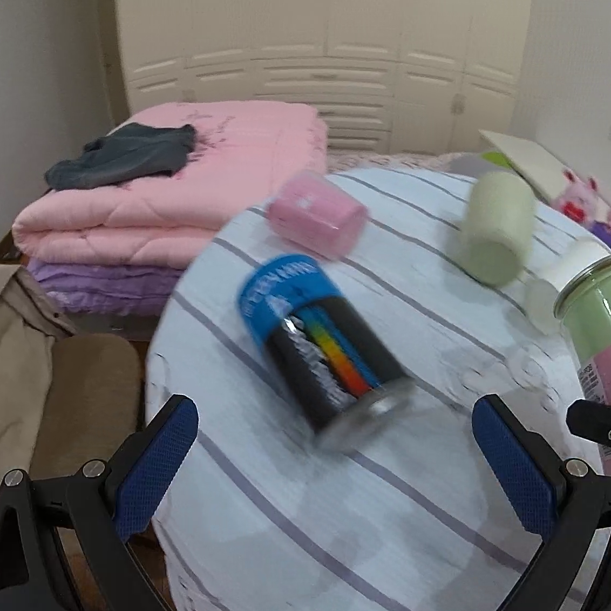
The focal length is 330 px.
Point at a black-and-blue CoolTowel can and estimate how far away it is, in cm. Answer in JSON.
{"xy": [347, 384], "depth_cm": 15.0}
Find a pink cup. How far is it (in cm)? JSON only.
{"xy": [311, 213], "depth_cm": 26.5}
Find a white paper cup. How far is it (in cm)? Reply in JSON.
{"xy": [542, 291], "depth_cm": 23.2}
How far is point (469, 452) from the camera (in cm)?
17.9
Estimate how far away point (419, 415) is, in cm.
19.9
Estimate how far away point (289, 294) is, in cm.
18.6
